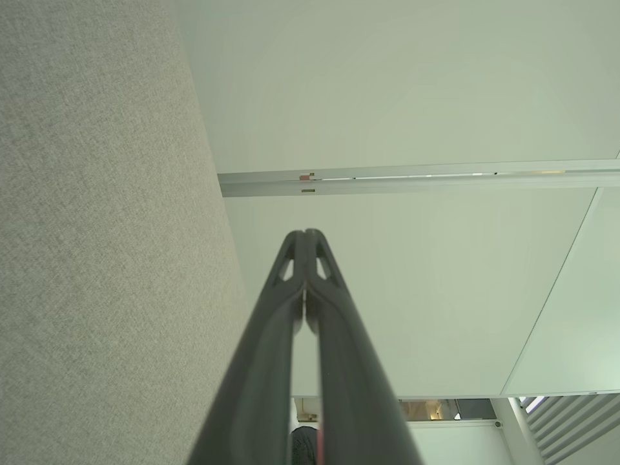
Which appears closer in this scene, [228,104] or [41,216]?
[41,216]

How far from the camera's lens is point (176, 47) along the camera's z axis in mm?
312

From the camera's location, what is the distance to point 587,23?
0.557 meters

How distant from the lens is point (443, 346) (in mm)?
1081

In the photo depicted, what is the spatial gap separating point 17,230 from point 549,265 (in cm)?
107.5

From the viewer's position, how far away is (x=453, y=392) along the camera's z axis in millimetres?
1230

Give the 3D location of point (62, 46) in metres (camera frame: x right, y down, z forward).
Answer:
(-0.143, -0.108, 0.166)

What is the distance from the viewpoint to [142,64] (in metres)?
0.246

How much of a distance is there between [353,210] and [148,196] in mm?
610

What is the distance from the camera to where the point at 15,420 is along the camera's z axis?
147 mm

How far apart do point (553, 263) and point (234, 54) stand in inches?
37.48

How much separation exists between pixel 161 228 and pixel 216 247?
6.17 inches

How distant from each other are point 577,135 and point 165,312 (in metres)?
0.852

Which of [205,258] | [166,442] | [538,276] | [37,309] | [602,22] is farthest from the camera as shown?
[538,276]

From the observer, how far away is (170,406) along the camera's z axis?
0.965ft

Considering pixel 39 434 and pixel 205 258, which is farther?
pixel 205 258

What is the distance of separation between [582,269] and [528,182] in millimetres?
341

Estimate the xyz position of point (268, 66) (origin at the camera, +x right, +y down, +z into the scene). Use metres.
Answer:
(-0.083, -0.339, 0.628)

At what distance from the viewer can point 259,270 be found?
953mm

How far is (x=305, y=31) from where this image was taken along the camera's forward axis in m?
0.589

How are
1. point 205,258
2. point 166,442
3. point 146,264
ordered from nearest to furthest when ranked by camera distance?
point 146,264, point 166,442, point 205,258

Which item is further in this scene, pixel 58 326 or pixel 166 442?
pixel 166 442

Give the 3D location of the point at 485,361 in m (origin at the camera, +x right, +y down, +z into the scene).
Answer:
(0.609, 0.449, 1.119)
